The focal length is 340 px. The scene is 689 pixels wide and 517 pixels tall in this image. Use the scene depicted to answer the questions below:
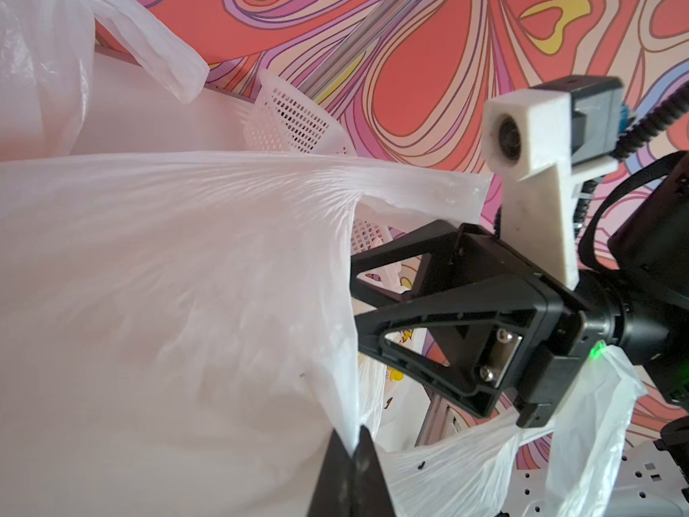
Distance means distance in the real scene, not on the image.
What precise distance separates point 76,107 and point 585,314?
0.321m

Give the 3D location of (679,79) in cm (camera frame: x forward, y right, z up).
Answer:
(53.5, 53.6, 26.7)

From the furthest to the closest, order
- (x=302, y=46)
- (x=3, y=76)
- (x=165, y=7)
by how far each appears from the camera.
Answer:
(x=302, y=46)
(x=165, y=7)
(x=3, y=76)

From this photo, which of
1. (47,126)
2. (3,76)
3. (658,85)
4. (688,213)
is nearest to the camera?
(688,213)

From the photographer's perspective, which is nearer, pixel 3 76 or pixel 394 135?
pixel 3 76

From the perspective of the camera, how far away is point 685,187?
0.168 meters

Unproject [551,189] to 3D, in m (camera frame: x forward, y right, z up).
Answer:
(0.149, 0.092, 0.029)

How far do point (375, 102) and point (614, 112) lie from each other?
0.692 meters

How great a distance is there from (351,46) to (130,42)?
1.968 feet

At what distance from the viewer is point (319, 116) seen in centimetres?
70.3

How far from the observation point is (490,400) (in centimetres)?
16.4

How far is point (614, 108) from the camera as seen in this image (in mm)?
134

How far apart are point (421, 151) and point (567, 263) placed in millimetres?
619

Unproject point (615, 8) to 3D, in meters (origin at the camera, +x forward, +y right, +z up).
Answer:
(0.562, 0.455, 0.392)

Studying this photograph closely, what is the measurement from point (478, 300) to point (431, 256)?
0.175ft

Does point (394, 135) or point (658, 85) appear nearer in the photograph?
point (658, 85)

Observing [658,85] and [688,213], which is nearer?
[688,213]

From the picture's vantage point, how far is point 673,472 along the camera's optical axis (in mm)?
358

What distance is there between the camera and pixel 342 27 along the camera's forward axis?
2.341ft

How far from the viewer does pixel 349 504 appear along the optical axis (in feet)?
0.222

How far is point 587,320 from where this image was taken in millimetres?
147

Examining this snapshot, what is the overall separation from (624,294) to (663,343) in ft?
0.142

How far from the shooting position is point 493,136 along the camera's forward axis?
0.158 m
